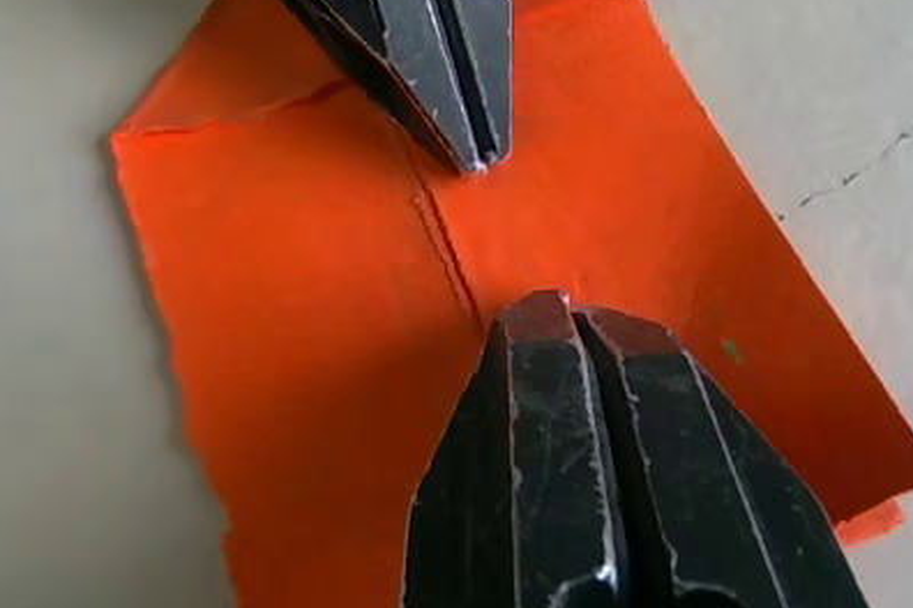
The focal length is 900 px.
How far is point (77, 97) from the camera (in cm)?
12.0
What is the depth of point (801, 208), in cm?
11.4
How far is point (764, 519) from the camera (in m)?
0.063
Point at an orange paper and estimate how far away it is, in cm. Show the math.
Location: (333, 277)
Edges: (179, 373), (685, 88)
Span in the image = √((685 - 179)² + (373 - 88)²) = 581 px
Actual span ≈ 7.4 cm
Depth = focal length · actual span / span in the image = 900 · 7.4 / 581 = 11.5 cm
